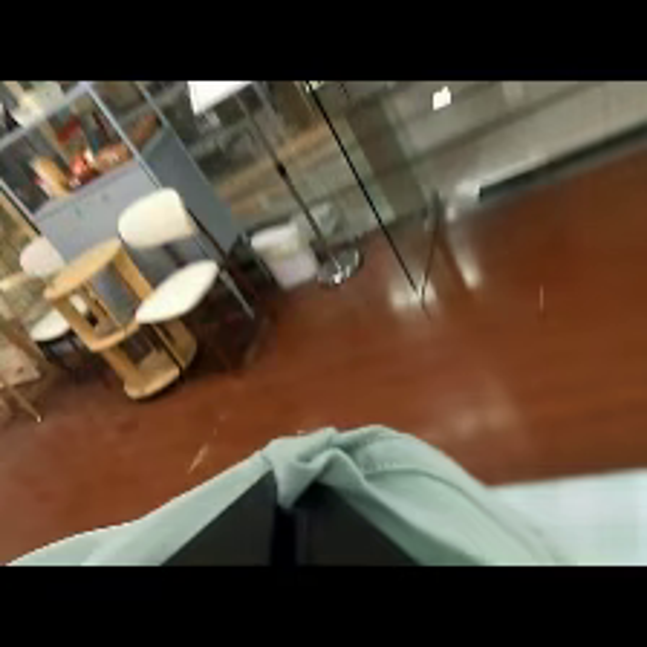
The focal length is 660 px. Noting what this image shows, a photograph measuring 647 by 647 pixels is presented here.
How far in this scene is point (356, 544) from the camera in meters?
0.14
